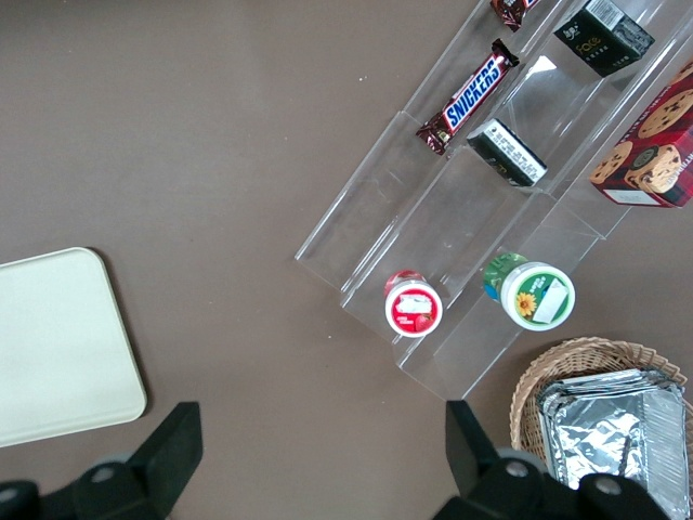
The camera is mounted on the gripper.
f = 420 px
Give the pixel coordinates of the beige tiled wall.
not in the image
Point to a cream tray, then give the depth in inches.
(60, 347), 24.0 inches
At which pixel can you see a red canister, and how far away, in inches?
(413, 304), 15.9 inches
